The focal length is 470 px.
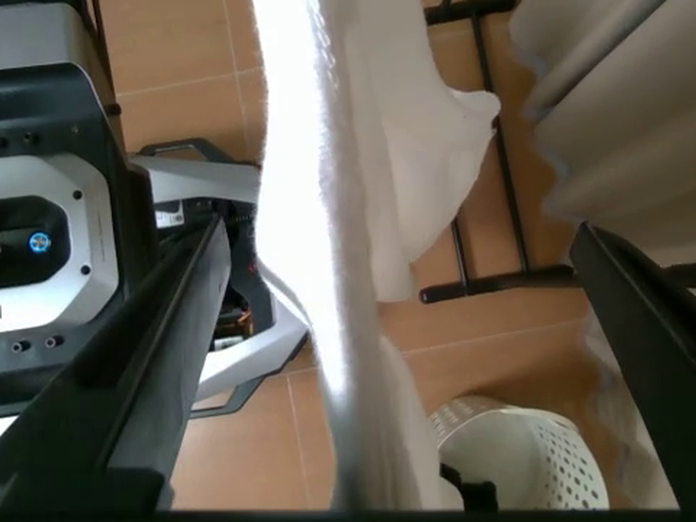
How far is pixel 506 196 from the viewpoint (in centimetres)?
123.1

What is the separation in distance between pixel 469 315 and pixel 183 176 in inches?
30.96

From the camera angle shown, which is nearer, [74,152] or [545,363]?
[74,152]

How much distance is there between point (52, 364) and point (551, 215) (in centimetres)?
116.4

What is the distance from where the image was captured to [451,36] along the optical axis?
1.24m

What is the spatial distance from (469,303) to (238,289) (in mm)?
605

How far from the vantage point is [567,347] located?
1224mm

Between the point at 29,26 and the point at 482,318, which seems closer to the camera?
the point at 29,26

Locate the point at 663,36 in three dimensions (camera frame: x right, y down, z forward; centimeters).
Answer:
(52.3, -37.1, 74.2)

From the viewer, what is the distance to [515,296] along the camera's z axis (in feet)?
4.05

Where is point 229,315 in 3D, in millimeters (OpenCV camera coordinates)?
(-263, 122, 1058)

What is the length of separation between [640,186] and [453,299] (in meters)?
0.52

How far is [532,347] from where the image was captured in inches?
48.45

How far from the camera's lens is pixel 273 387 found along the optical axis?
127.2 cm

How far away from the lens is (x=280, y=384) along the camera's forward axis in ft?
4.17

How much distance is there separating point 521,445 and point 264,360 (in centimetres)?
68.7

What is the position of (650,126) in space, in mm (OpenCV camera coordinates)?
(579, -257, 862)

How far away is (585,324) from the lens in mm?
1216

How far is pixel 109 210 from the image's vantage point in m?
0.39

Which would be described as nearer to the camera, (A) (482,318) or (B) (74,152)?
(B) (74,152)

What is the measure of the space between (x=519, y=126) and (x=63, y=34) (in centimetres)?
111.2
